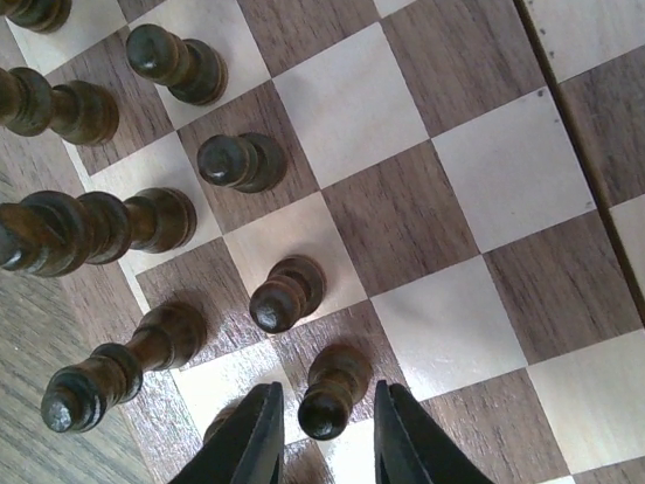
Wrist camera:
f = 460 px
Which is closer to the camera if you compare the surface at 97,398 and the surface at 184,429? surface at 97,398
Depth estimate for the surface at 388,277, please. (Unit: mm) 117
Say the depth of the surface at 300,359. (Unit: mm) 124
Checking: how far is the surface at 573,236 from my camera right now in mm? 107
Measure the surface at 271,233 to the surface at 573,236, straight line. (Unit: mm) 74
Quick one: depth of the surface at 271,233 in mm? 121
